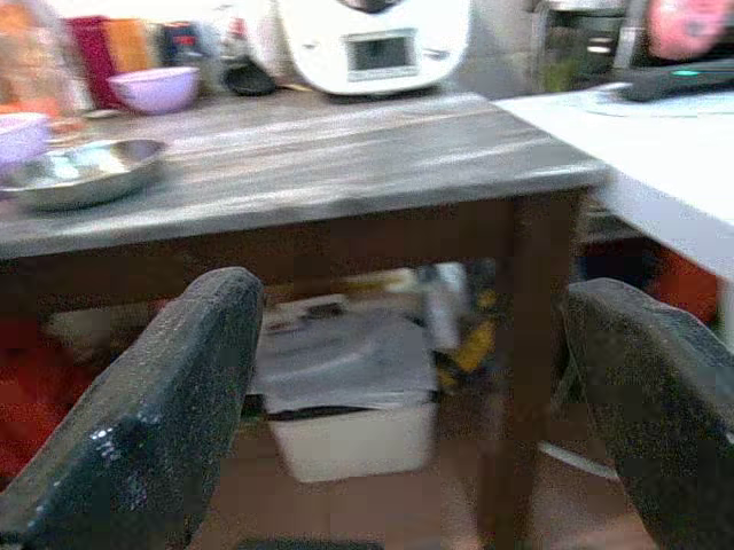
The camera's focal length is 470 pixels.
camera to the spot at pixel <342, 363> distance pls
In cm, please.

Roughly 86.5 cm.

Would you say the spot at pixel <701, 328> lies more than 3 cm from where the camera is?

Yes.

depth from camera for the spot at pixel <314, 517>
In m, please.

Roughly 0.887 m.

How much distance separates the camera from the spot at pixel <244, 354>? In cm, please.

Roughly 8.8 cm.

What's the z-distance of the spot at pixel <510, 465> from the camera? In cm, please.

Roughly 64.0 cm.

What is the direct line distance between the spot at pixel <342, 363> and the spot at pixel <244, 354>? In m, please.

Roughly 0.794 m.

